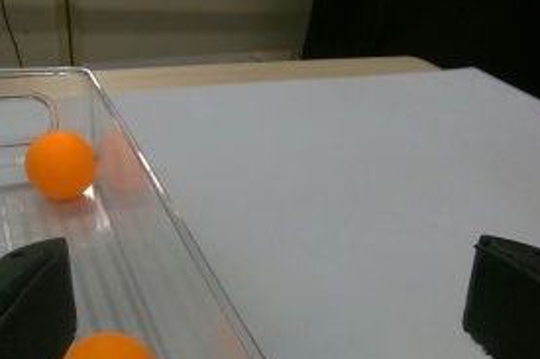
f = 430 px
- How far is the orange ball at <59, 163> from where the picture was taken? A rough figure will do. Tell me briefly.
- I'd estimate 23 cm.
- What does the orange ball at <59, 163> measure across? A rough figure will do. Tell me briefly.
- I'd put it at 4 cm.
